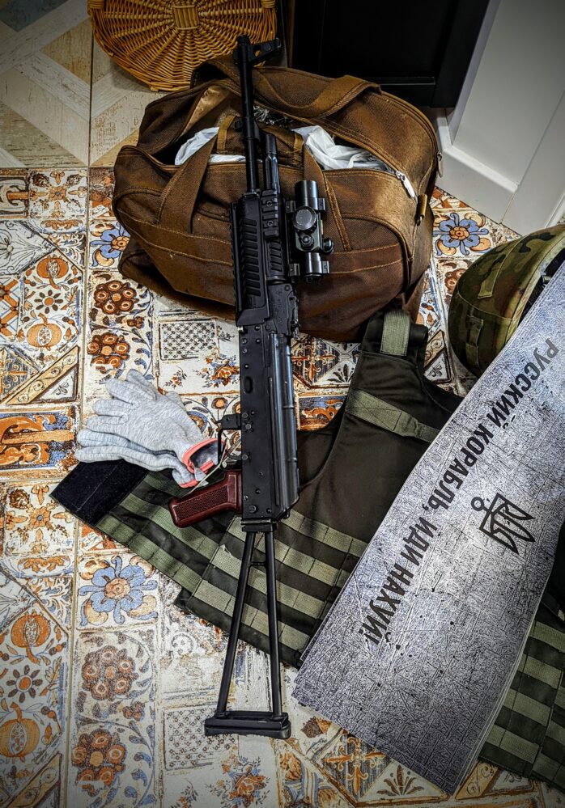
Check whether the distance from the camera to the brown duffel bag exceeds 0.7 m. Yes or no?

yes

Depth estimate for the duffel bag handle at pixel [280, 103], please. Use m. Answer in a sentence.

The duffel bag handle at pixel [280, 103] sits about 1.40 m away.

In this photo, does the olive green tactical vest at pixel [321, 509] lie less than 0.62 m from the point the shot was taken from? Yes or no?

no

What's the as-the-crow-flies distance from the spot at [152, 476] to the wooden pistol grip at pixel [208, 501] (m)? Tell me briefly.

My estimate is 0.13 m.

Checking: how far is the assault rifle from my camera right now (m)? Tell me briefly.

I'd say 1.33 m.

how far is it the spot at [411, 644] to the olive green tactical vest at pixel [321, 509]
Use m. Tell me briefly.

About 0.22 m apart.

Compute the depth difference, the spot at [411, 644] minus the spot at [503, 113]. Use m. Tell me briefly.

I'd say -0.26 m.

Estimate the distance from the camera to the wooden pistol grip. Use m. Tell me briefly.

Roughly 1.33 m.

